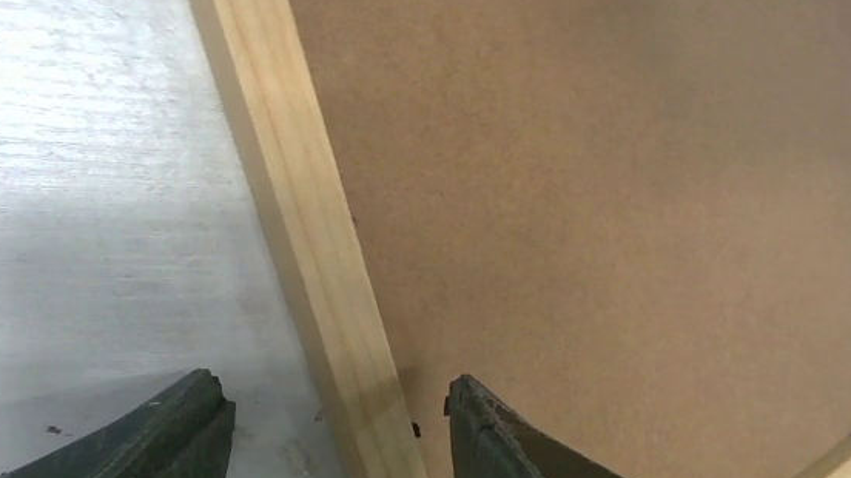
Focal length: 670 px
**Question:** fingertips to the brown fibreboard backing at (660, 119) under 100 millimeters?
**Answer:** no

